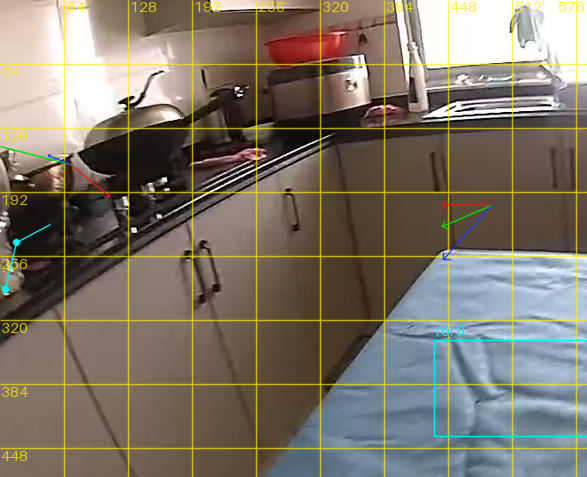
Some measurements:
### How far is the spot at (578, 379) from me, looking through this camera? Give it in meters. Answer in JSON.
{"estimate_m": 0.42}

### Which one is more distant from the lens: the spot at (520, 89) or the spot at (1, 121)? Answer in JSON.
{"estimate": "spot at (520, 89)"}

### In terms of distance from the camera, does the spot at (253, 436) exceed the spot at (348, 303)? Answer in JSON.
{"estimate": false}

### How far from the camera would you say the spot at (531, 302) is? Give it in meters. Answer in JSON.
{"estimate_m": 0.57}

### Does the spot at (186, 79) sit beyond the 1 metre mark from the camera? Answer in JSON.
{"estimate": true}

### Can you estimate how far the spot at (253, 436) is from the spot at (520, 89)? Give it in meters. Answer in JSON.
{"estimate_m": 1.56}

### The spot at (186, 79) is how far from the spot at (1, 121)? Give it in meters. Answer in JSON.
{"estimate_m": 0.80}

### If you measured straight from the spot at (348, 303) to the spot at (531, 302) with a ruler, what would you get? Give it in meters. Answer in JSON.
{"estimate_m": 1.33}

